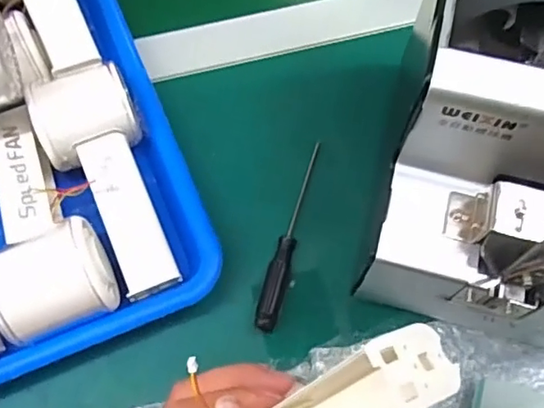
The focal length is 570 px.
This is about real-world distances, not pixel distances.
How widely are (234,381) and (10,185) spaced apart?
0.602 feet

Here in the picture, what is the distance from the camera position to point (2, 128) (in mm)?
366

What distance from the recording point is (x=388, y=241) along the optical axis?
287mm

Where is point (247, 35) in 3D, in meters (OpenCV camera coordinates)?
(-0.018, -0.126, 0.430)

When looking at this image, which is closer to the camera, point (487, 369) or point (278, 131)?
point (487, 369)

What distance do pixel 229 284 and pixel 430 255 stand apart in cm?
12.9

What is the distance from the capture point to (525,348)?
344 millimetres

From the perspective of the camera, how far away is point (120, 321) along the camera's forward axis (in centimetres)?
32.1

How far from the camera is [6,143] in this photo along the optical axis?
1.173ft

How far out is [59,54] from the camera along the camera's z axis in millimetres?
358

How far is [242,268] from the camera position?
36.2 centimetres

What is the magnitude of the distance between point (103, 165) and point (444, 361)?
229 millimetres

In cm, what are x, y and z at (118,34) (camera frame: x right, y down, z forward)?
(-10.8, -11.9, 40.1)

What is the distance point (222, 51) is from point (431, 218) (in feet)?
0.69

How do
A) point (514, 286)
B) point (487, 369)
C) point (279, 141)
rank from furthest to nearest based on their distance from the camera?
point (279, 141)
point (487, 369)
point (514, 286)

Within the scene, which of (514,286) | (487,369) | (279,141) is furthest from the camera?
(279,141)

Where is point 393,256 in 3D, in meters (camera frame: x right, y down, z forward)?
(0.060, 0.026, 0.285)

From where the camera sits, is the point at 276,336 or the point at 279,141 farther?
the point at 279,141

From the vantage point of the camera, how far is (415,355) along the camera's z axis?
0.656 feet

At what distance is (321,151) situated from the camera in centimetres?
39.5

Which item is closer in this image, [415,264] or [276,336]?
[415,264]

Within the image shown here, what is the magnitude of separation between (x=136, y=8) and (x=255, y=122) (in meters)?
0.27

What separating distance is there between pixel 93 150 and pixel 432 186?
199 millimetres
